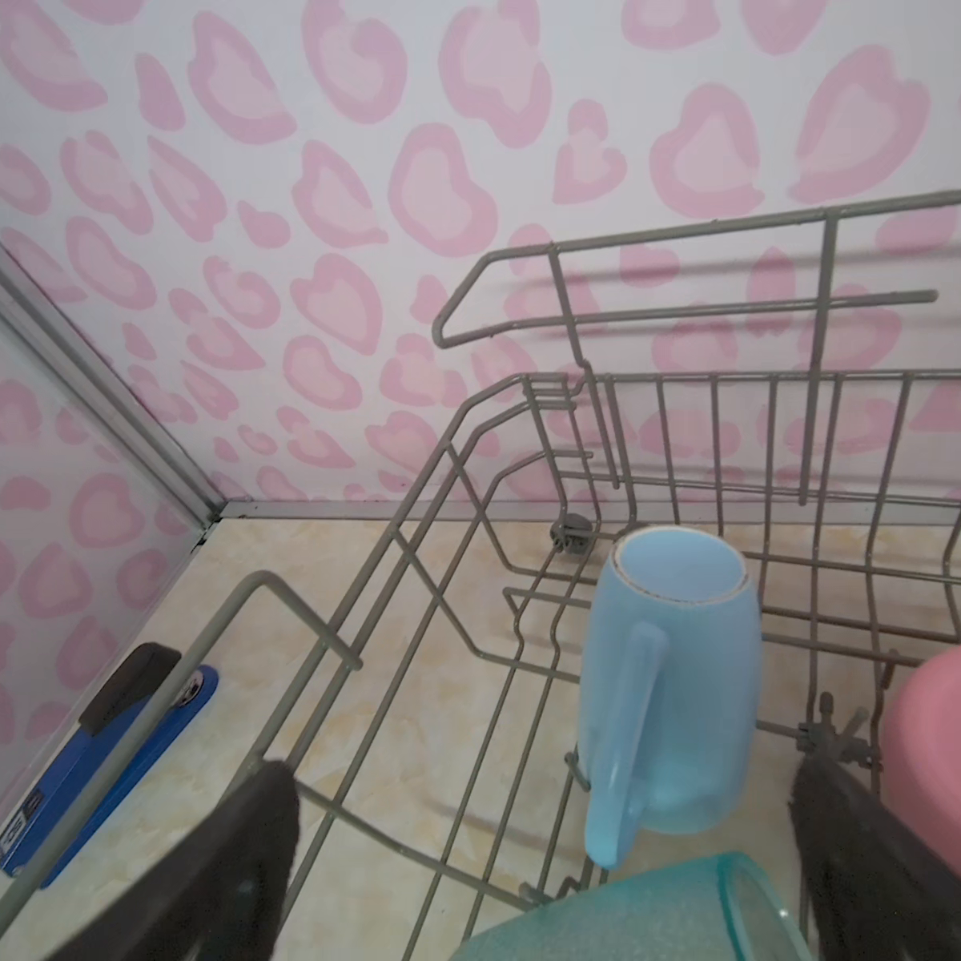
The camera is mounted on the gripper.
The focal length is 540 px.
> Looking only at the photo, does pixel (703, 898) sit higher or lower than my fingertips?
lower
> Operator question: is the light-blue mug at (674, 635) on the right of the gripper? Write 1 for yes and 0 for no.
1
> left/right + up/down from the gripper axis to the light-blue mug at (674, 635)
5.3 cm to the right, 5.1 cm down
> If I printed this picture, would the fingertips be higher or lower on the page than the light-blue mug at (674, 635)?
lower
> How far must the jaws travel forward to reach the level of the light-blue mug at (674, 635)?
9.4 cm
